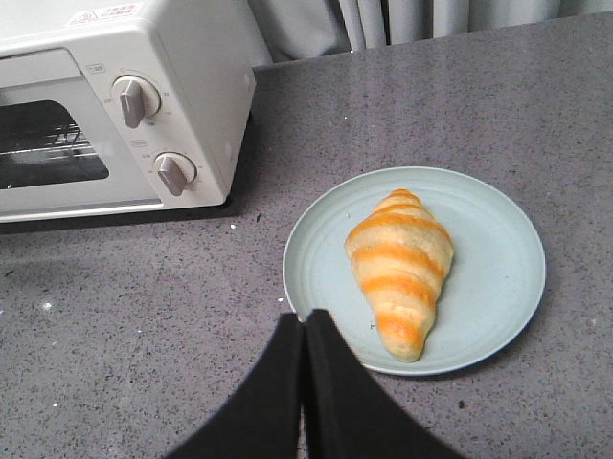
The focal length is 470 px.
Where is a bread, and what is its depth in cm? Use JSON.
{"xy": [399, 272], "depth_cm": 34.3}
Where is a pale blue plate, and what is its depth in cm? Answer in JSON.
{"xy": [498, 288], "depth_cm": 36.1}
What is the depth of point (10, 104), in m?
0.386
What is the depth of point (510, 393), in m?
0.312
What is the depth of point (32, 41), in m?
0.349
